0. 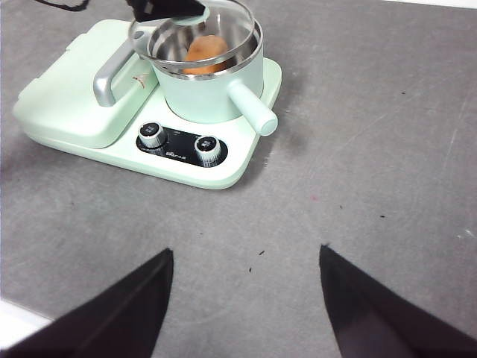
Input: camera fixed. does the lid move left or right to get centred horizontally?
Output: Right.
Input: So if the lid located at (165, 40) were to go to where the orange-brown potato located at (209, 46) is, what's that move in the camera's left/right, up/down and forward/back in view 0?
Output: Right: 6.6 cm, down: 1.9 cm and back: 2.7 cm.
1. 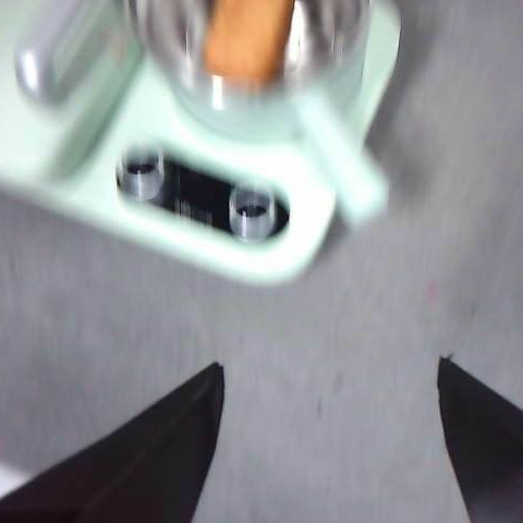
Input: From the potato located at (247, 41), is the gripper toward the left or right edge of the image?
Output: Right.
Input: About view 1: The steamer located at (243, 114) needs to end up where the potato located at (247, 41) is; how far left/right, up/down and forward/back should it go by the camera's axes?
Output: Right: 0.3 cm, up: 4.5 cm and back: 0.2 cm.
